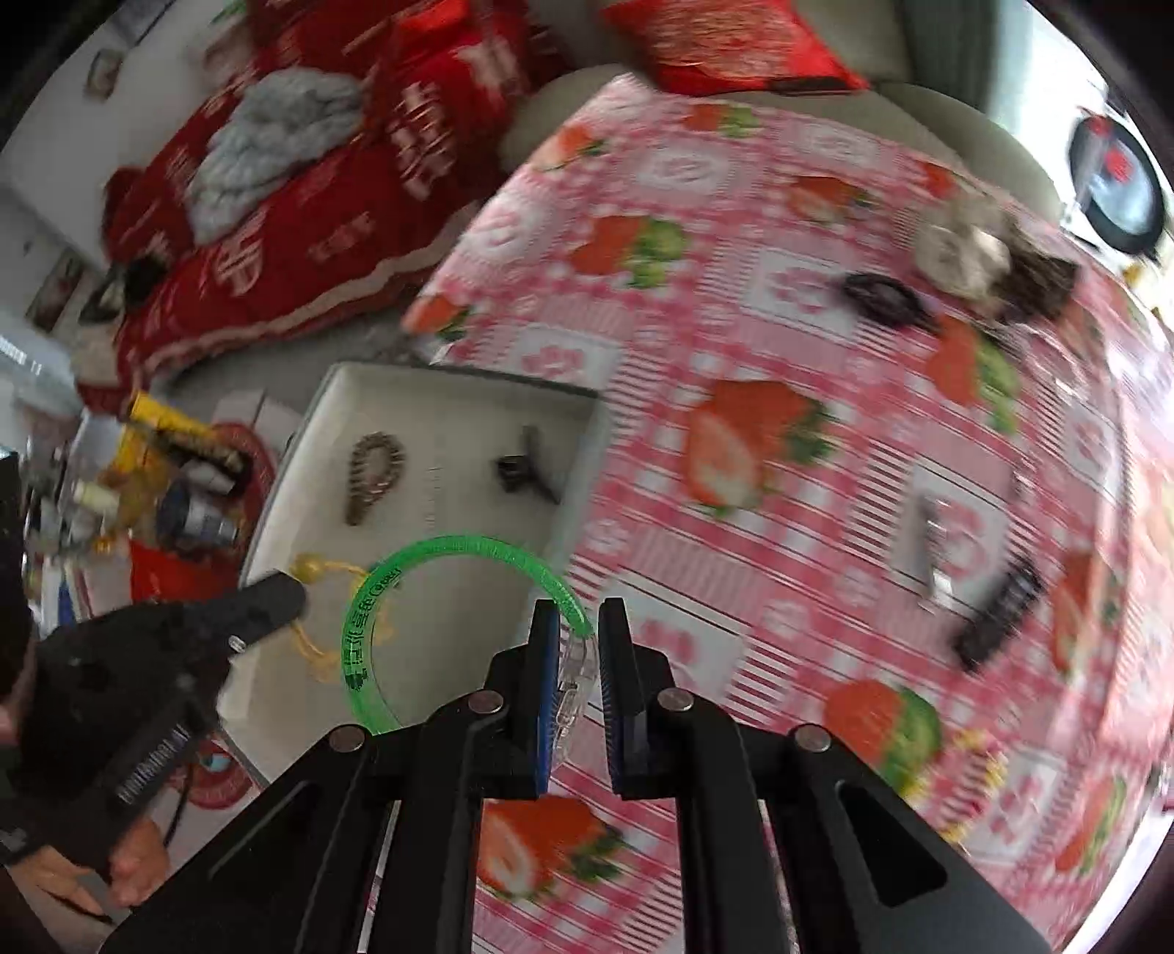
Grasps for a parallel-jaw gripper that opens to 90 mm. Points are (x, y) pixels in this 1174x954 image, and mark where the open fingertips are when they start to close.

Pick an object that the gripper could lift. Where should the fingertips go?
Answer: [[369, 425], [386, 539]]

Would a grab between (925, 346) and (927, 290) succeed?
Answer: No

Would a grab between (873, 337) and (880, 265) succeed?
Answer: Yes

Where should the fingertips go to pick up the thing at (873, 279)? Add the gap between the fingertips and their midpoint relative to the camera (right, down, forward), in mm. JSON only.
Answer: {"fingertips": [[876, 331], [878, 270]], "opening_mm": 61, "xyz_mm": [198, -132, 224]}

